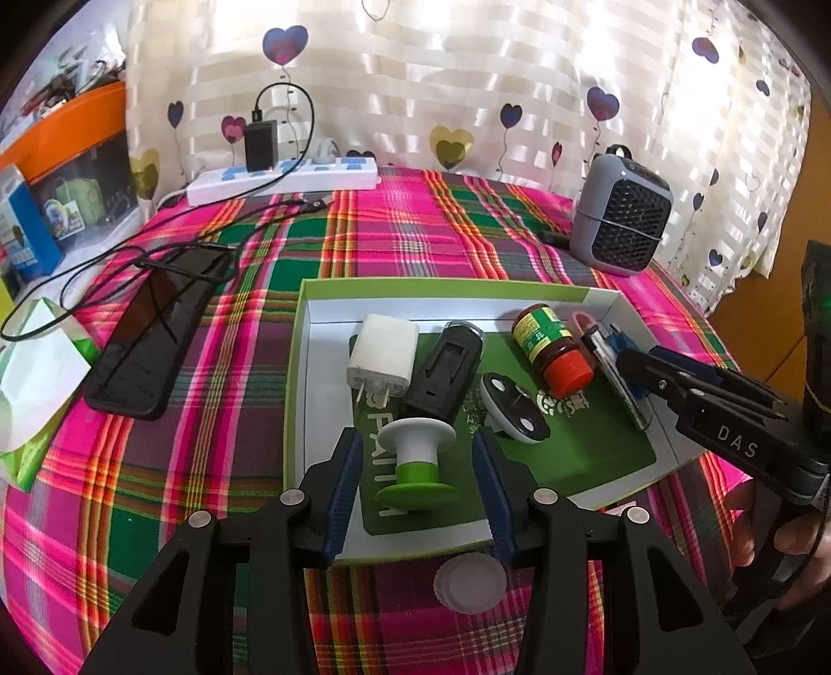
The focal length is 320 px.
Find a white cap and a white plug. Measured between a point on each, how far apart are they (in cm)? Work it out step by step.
White cap: at (471, 582), depth ≈ 9.9 cm
White plug: at (382, 359), depth ≈ 16.0 cm
Offset in the image plane ≈ 9.3 cm
Depth offset = 16.0 - 9.9 = 6.1 cm
Distance = √(offset in the image plane² + depth offset²) = √(9.3² + 6.1²) = 11.1 cm
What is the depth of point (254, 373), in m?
0.166
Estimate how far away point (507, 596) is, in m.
0.108
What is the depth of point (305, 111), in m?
0.341
